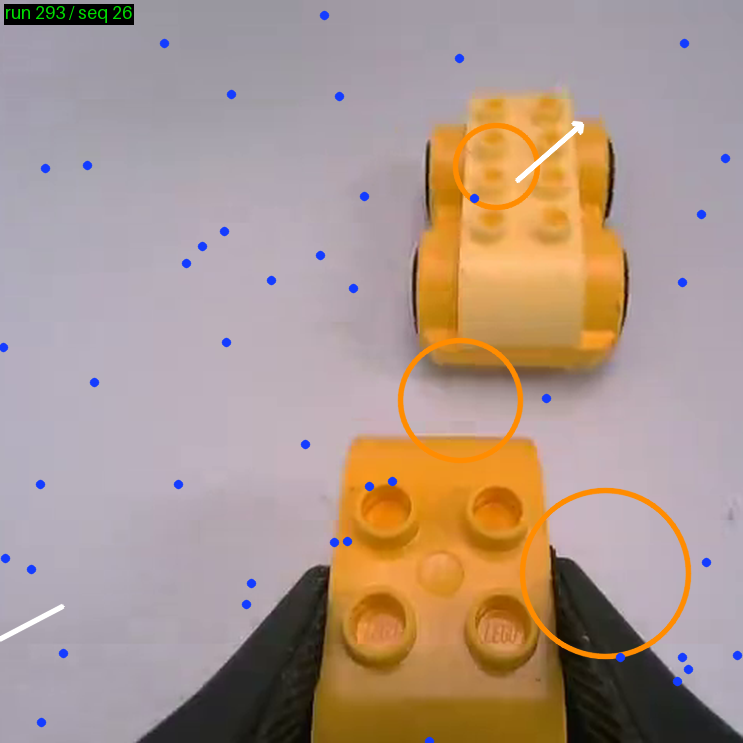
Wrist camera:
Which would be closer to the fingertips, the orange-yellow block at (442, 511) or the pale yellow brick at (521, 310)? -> orange-yellow block
